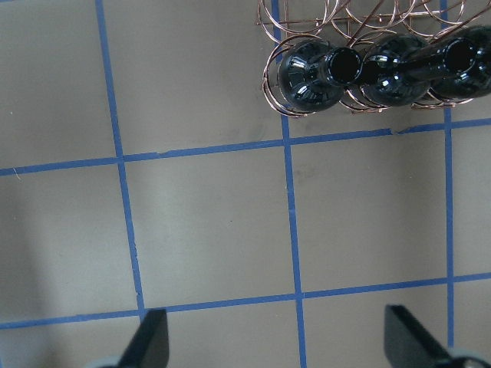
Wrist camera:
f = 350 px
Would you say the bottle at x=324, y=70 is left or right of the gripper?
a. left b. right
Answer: b
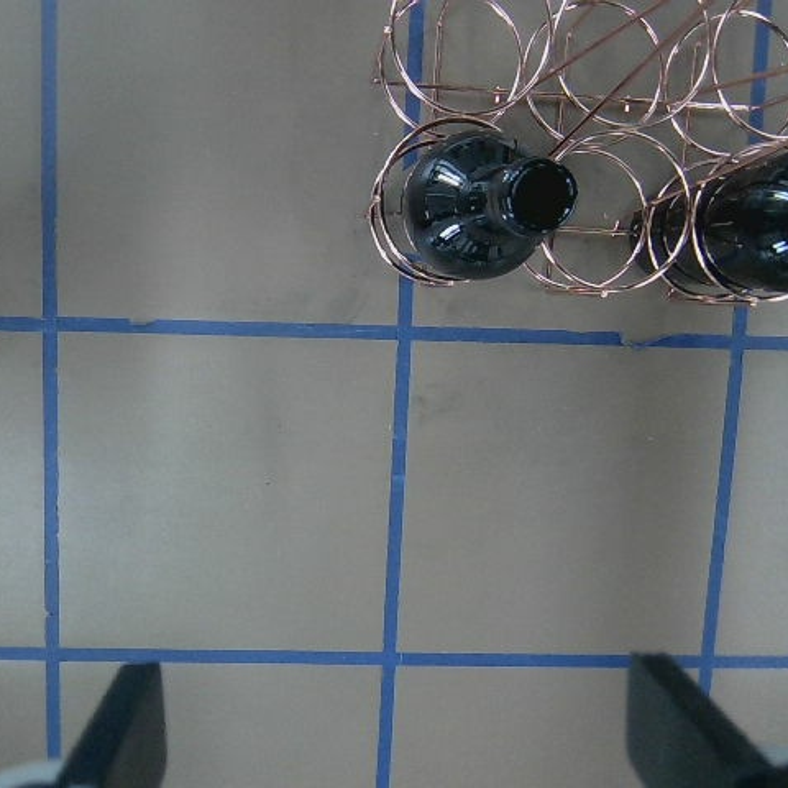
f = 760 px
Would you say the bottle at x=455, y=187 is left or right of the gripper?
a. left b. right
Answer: b
